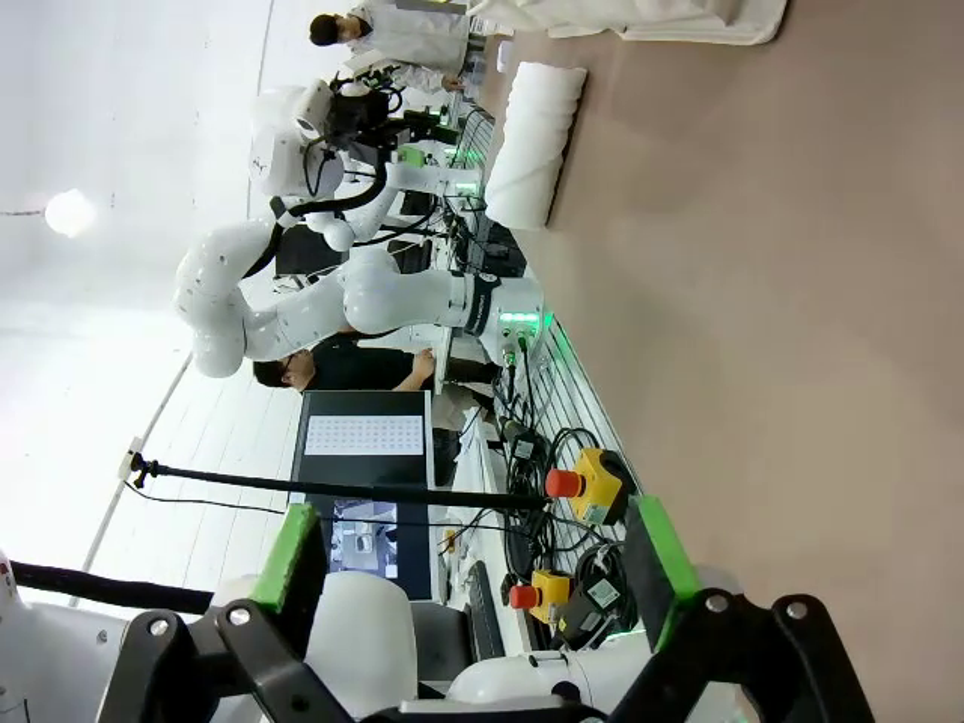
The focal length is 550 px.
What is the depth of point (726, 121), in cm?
31.8
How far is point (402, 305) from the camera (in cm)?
102.7
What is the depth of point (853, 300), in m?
0.215
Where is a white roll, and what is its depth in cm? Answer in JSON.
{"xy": [535, 124], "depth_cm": 59.7}
